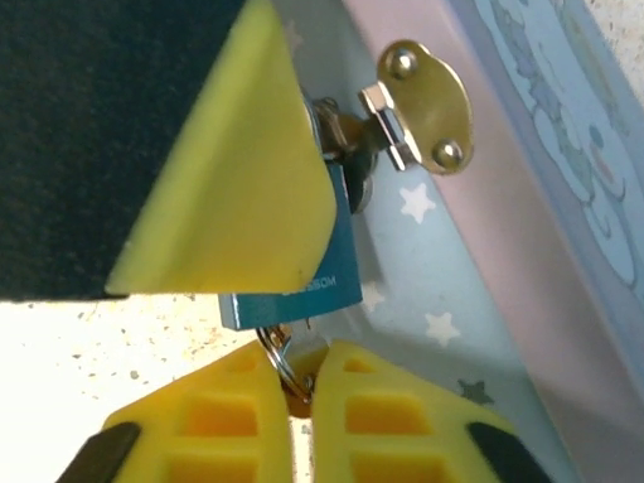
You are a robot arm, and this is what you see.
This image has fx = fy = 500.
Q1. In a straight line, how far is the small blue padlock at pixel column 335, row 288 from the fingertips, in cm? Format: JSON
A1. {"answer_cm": 2.2}

